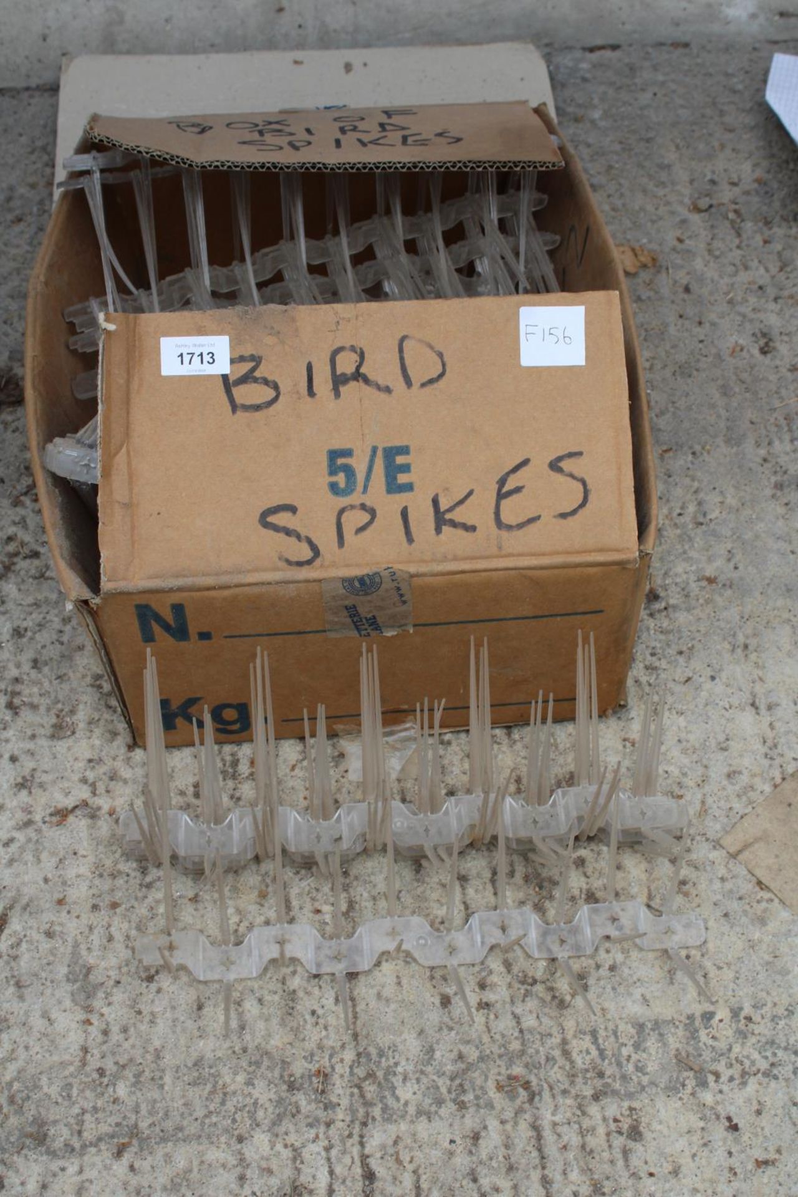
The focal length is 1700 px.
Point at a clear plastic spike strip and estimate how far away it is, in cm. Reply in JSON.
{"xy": [414, 838], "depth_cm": 103.7}
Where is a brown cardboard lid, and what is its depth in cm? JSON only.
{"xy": [363, 444], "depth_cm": 101.8}
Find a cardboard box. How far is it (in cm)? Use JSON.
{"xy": [352, 464], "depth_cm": 101.7}
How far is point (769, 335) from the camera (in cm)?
128.8
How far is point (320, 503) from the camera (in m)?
1.010
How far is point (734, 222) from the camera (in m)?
1.348
